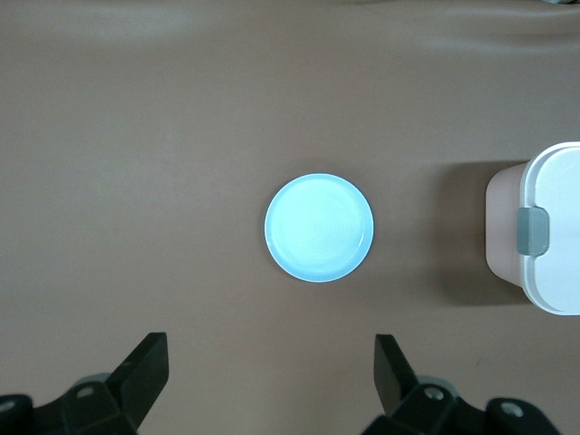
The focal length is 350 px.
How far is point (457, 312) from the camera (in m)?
0.635
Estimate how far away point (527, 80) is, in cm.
61.5
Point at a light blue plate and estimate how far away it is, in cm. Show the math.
Position in the image: (319, 217)
Edge pixels: (319, 174), (319, 282)
Size in the image = 282 - 174 = 108 px
True size ~ 18.6 cm
Distance from the camera = focal length * true size / size in the image = 350 * 18.6 / 108 = 60.3 cm
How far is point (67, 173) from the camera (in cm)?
60.2
